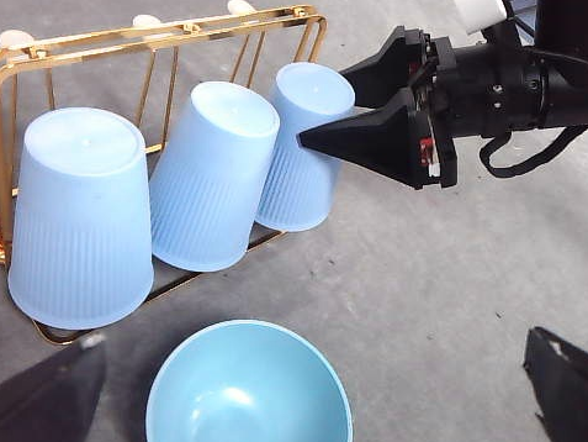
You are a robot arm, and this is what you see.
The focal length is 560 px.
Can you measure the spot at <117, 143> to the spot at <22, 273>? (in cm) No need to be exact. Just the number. 10
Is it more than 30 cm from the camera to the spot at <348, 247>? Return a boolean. true
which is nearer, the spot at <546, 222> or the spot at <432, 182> spot at <432, 182>
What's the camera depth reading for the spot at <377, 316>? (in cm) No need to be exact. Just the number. 47
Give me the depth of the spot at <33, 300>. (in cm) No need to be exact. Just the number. 33
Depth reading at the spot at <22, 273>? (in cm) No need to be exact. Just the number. 33
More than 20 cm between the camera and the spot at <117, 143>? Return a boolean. true
